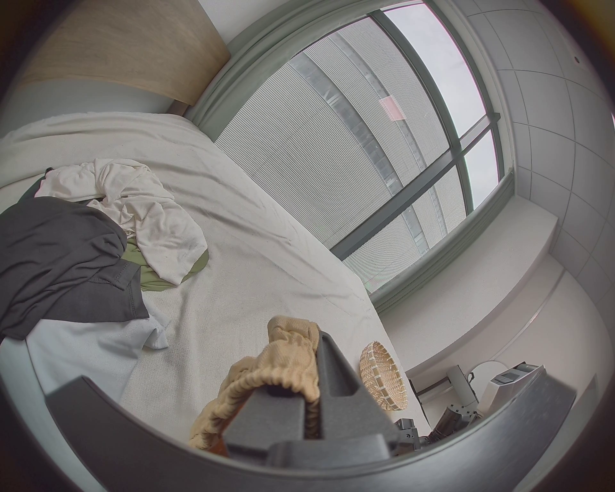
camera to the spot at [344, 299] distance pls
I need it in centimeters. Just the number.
85.0
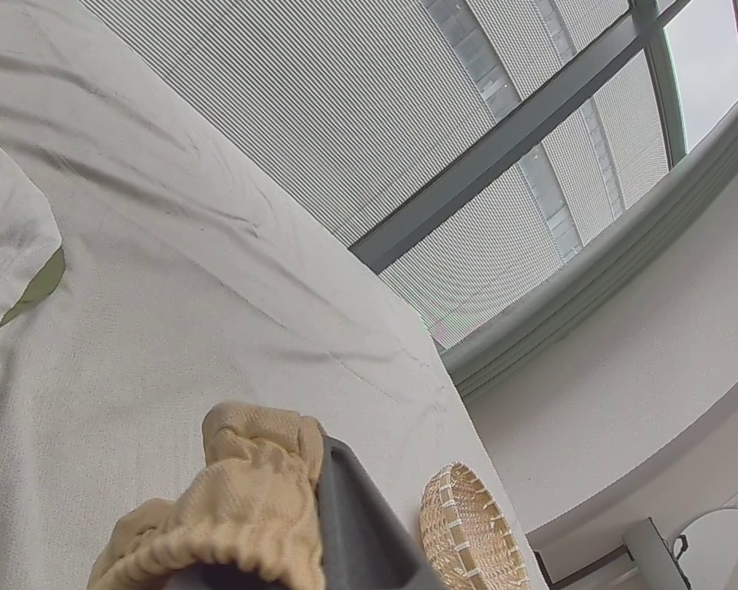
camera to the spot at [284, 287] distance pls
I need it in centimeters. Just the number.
69.7
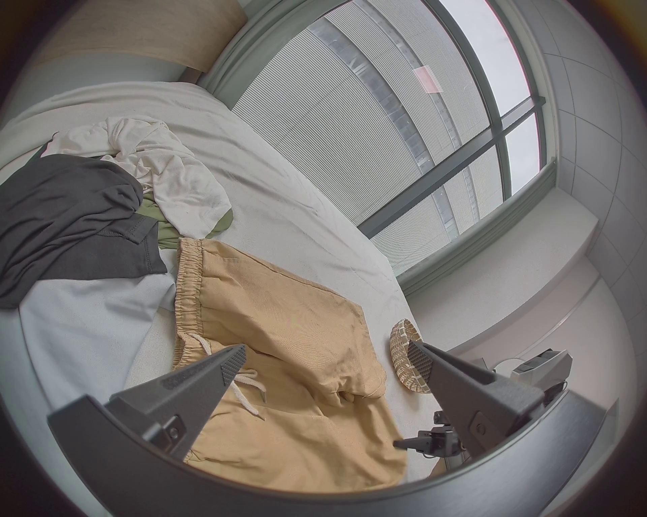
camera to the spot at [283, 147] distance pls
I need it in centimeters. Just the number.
100.6
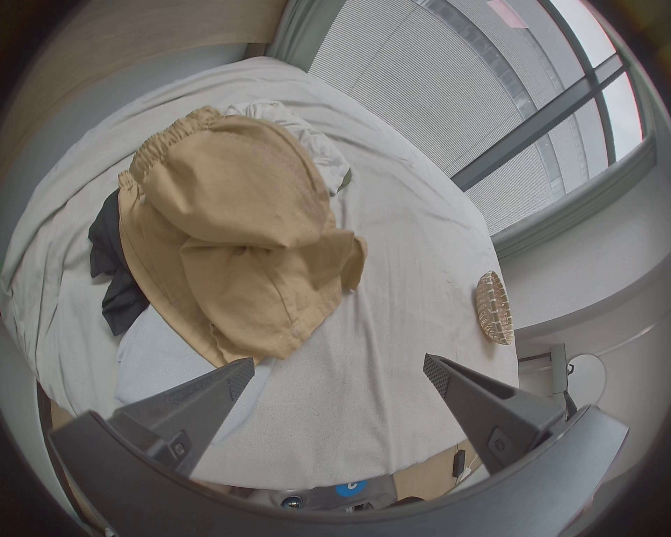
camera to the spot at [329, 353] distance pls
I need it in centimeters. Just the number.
24.3
